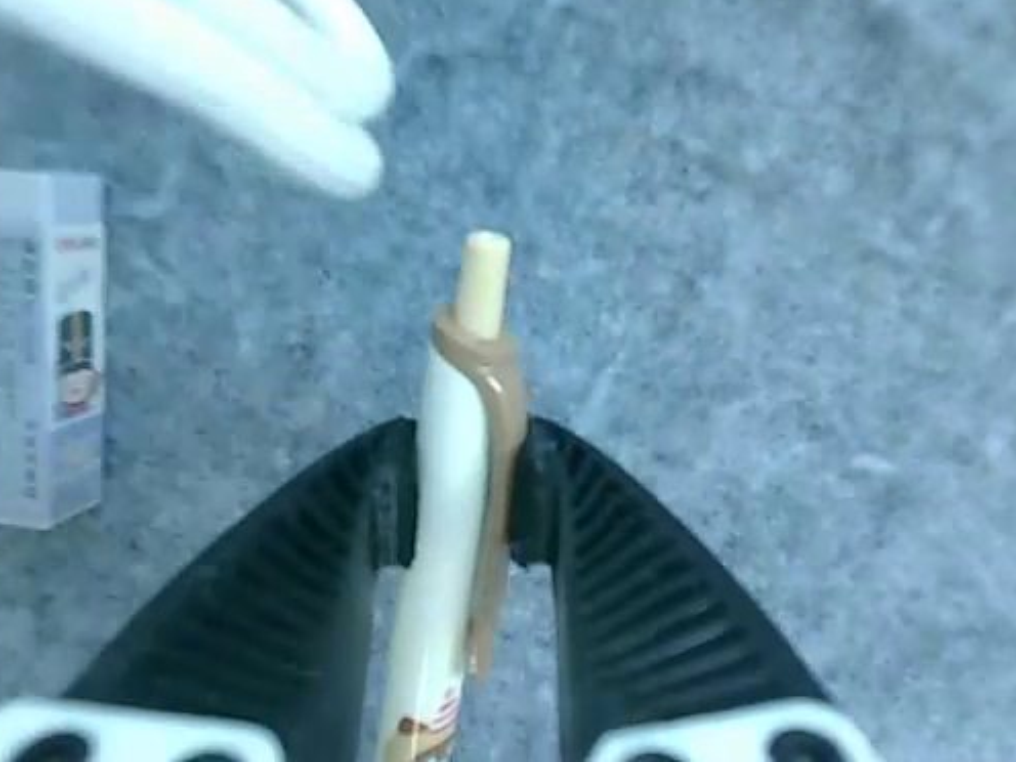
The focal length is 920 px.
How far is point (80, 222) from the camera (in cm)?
15.8
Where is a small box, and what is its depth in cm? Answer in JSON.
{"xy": [35, 343], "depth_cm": 15.3}
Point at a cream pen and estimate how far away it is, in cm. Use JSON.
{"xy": [443, 556], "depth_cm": 12.4}
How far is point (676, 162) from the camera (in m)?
0.157
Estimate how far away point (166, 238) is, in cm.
16.4
